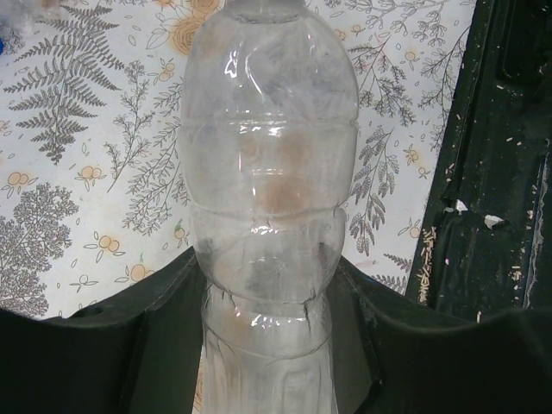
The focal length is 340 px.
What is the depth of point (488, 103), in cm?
29.5
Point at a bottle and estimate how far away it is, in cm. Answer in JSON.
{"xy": [269, 133], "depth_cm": 8.8}
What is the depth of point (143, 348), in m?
0.074
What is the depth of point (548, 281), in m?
0.255
